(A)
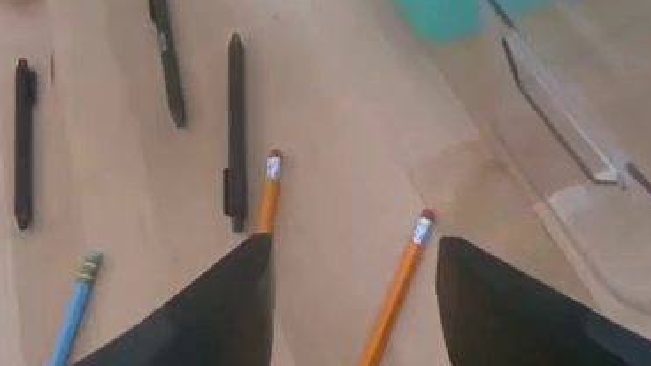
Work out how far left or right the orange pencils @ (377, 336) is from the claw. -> Right: 2.3 cm.
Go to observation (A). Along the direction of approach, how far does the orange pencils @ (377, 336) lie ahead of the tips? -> 13.2 cm.
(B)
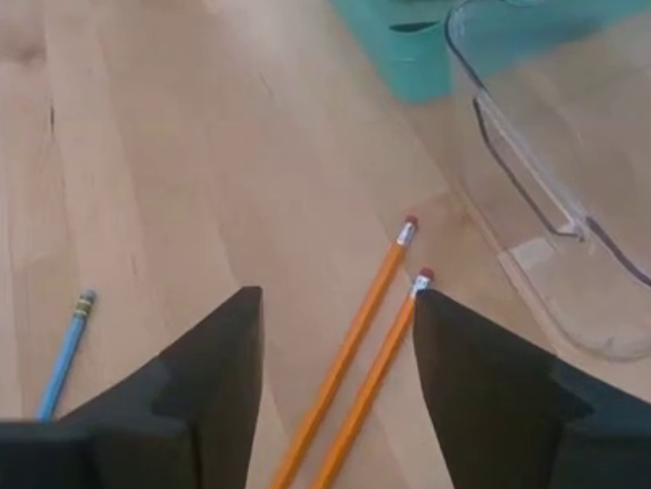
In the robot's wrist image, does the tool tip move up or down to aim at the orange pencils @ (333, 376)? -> Down.
